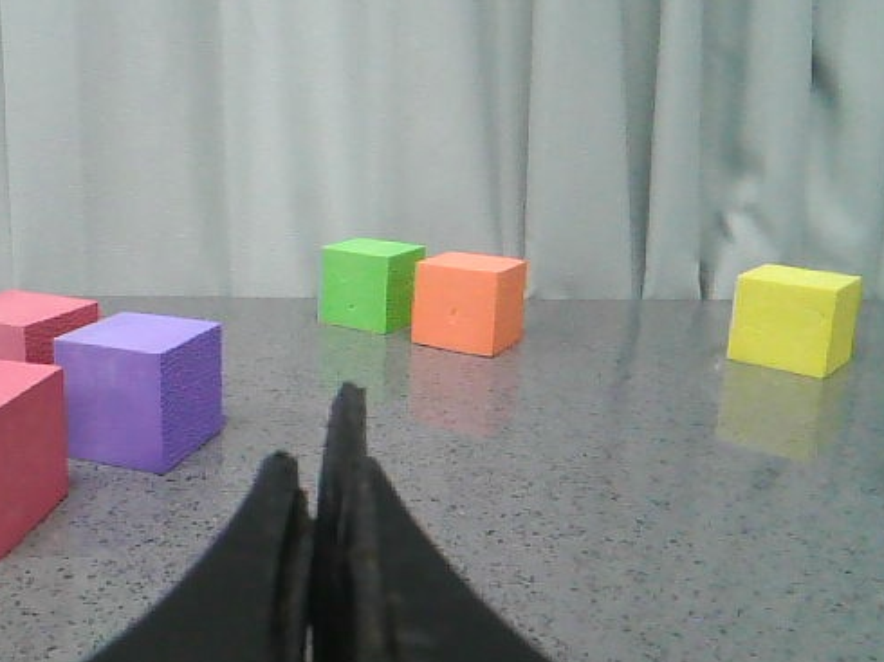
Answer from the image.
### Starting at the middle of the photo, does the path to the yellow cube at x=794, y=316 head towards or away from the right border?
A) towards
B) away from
A) towards

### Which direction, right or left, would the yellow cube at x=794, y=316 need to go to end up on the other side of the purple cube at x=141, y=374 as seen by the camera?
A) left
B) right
A) left

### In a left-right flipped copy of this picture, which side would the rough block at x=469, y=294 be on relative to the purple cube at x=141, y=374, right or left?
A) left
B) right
A) left

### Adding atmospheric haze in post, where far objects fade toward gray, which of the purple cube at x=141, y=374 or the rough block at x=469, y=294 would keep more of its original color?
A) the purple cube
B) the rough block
A) the purple cube

